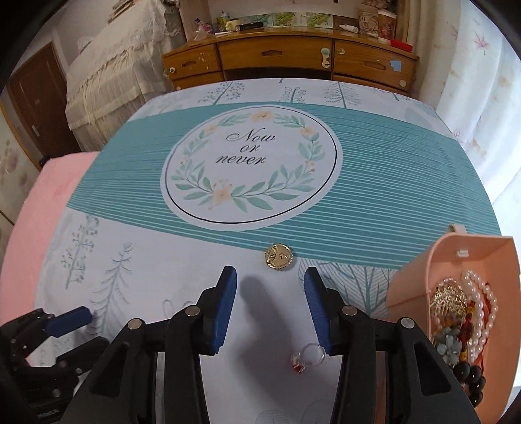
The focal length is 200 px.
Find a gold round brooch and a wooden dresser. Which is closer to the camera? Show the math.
Gold round brooch: at (278, 257), depth ≈ 13.8 cm
Wooden dresser: at (277, 59), depth ≈ 61.9 cm
Depths: 13.8 < 61.9
Answer: gold round brooch
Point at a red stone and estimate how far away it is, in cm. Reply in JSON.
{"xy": [308, 356], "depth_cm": 10.5}
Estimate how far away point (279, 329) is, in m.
0.116
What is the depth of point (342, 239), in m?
0.143
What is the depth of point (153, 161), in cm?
22.1
